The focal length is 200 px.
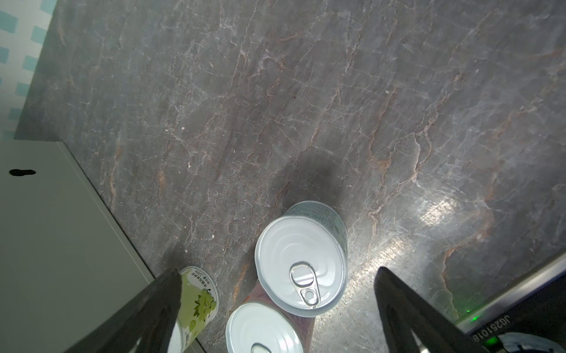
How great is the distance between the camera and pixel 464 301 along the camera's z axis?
6.77 inches

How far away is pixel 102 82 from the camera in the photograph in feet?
1.052

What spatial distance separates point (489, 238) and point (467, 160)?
0.059 metres

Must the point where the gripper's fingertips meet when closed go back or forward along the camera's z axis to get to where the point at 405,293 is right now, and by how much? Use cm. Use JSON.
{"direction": "back", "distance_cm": 1.8}

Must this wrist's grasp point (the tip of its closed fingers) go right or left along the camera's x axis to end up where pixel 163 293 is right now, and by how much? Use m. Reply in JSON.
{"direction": "left", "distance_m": 0.045}

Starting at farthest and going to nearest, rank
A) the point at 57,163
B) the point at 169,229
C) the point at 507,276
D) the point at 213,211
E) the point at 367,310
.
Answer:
the point at 57,163 → the point at 169,229 → the point at 213,211 → the point at 367,310 → the point at 507,276

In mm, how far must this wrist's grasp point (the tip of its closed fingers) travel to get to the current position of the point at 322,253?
66

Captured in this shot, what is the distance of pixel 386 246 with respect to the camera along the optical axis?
0.188 metres

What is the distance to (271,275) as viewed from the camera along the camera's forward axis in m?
0.166

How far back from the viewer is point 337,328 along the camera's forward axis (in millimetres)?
208

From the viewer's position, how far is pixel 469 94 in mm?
162

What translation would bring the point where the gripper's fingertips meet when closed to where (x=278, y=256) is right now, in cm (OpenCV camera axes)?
(0.1, 1.7, 6.8)

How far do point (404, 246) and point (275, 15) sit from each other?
0.842 ft

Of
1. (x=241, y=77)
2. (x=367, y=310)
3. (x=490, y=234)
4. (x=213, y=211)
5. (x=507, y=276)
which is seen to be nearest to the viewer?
(x=507, y=276)

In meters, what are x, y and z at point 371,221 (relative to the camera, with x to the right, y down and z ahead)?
(0.090, 0.048, 0.192)

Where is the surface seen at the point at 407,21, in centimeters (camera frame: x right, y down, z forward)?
(11.5, -12.2, 17.5)

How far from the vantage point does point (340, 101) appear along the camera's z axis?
0.646 ft

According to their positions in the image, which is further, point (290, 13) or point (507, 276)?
point (290, 13)

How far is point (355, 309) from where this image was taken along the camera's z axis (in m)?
0.201

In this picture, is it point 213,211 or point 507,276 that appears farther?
point 213,211

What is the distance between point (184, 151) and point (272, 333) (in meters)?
0.221

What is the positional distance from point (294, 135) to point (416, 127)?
113 millimetres

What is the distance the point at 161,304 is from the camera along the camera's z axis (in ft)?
0.256

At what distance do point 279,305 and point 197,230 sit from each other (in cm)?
15.5

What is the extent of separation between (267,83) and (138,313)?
0.688 feet

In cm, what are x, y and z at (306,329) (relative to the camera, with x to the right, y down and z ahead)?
(2.4, 13.0, 17.1)
